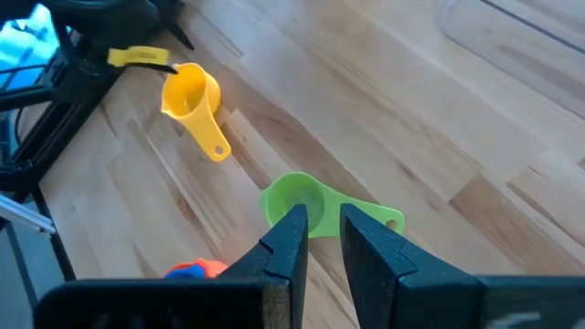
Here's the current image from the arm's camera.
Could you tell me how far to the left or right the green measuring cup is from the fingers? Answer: 1.4 centimetres to the left, more or less.
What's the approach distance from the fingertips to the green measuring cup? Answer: I'd say 18.5 centimetres.
